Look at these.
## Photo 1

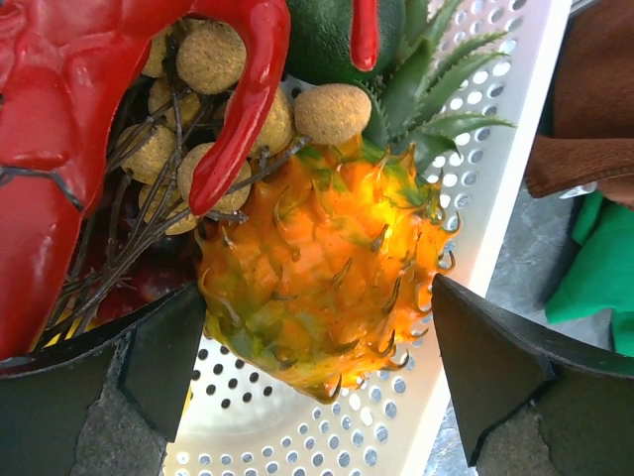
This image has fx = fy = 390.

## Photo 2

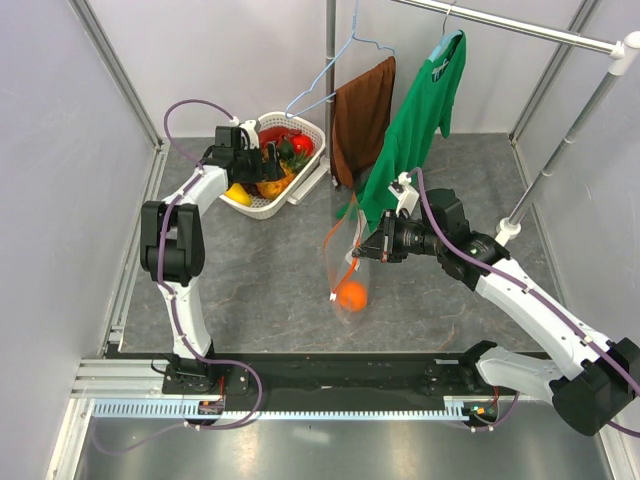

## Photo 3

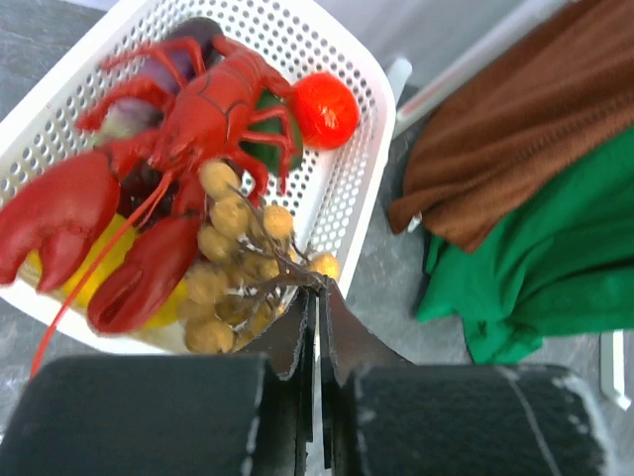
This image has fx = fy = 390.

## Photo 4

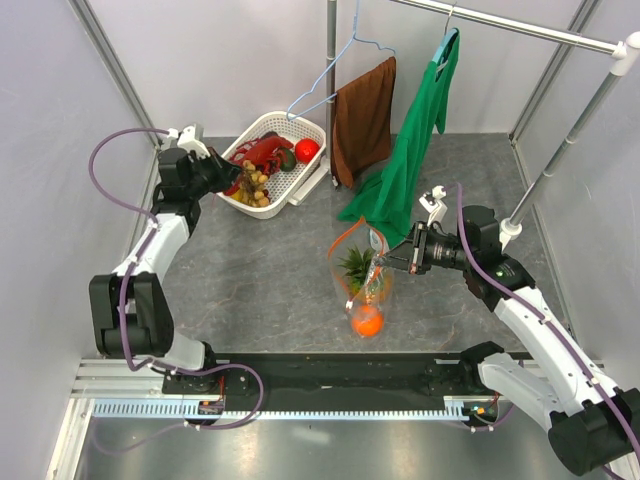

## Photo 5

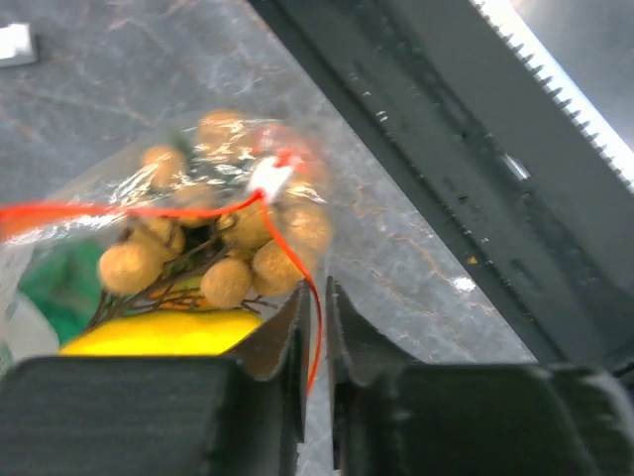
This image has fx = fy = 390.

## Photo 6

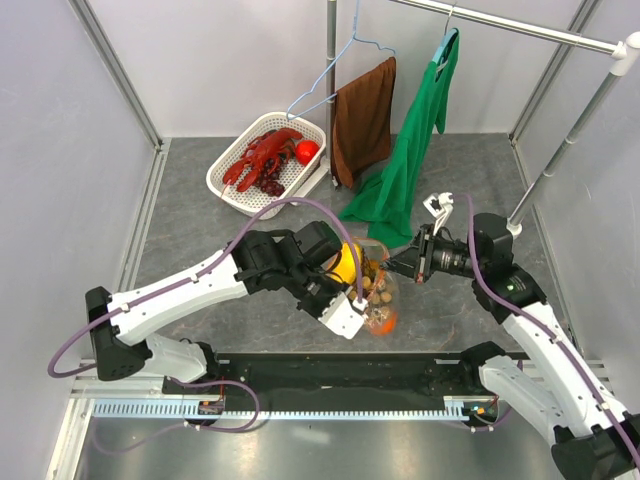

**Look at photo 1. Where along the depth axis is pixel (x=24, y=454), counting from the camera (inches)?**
2.4 in

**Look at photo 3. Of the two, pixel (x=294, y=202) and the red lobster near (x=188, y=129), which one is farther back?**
Pixel (x=294, y=202)

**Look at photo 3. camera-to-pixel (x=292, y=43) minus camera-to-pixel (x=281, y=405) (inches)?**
14.2 in

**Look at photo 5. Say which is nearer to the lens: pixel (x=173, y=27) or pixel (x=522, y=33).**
Pixel (x=522, y=33)

